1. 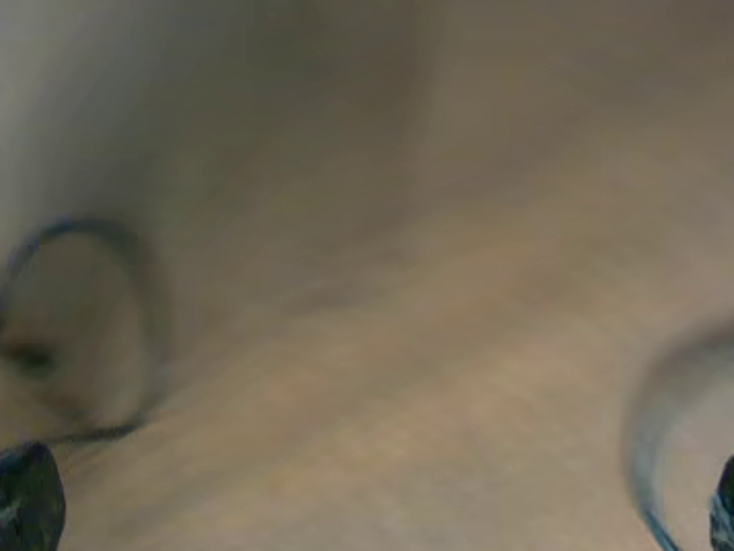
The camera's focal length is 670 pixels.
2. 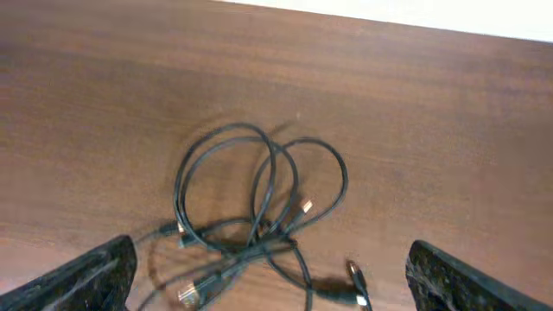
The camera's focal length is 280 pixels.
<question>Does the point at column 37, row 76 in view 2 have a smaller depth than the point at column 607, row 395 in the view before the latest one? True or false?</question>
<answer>False</answer>
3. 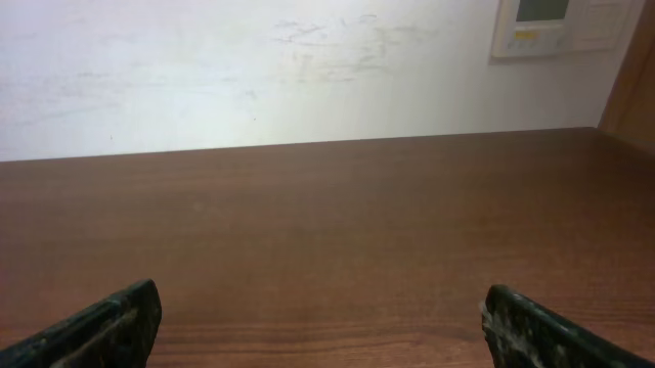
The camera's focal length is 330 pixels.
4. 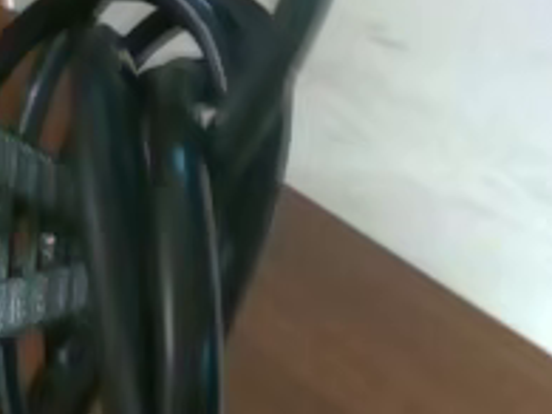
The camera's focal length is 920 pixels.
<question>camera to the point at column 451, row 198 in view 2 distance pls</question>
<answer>0.354 meters</answer>
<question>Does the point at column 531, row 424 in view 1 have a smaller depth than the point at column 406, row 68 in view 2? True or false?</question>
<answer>True</answer>
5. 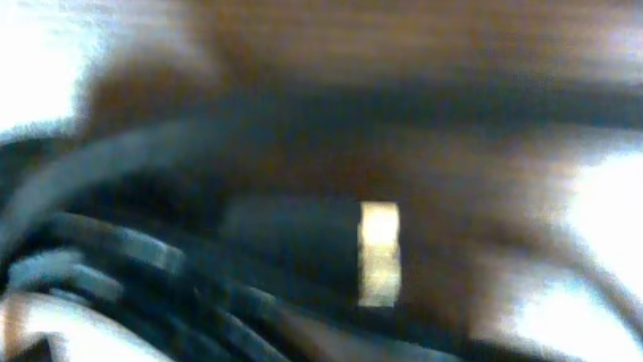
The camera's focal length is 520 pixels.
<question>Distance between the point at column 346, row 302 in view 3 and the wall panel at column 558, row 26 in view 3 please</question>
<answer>0.572 meters</answer>
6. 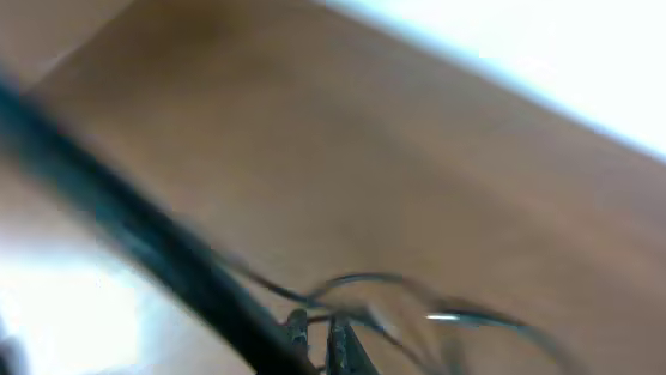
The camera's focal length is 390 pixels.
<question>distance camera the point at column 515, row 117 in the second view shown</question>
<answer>0.392 meters</answer>
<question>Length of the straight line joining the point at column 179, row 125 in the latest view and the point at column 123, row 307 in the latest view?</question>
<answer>0.298 meters</answer>
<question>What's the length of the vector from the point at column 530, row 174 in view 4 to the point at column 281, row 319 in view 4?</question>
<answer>0.203 meters</answer>
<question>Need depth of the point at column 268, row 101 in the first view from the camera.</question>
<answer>0.415 meters</answer>
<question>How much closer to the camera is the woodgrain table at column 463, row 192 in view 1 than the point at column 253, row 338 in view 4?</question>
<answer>0.317 meters</answer>
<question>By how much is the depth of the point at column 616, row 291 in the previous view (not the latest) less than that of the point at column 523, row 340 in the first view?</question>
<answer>0.260 meters</answer>
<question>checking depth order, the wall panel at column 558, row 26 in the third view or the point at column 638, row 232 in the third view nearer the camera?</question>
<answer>The point at column 638, row 232 in the third view</answer>
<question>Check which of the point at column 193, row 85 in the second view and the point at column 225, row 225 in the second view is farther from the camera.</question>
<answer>The point at column 193, row 85 in the second view</answer>
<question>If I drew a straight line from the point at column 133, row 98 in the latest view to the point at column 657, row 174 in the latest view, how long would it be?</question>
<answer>0.783 meters</answer>
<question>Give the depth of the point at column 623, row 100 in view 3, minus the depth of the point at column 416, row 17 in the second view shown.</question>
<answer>0.152 meters</answer>
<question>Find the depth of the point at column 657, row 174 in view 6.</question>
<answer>0.425 meters</answer>
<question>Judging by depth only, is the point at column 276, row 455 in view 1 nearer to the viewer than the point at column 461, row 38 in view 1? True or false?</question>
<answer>False</answer>
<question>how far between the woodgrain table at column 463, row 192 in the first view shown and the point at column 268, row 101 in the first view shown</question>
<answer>0.142 meters</answer>
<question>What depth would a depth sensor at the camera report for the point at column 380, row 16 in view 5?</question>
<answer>0.071 meters</answer>
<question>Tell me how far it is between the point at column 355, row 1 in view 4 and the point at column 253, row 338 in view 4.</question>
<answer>0.254 meters</answer>
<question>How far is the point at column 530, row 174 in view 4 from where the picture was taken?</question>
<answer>0.635 meters</answer>
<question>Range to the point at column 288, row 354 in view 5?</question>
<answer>0.096 meters</answer>
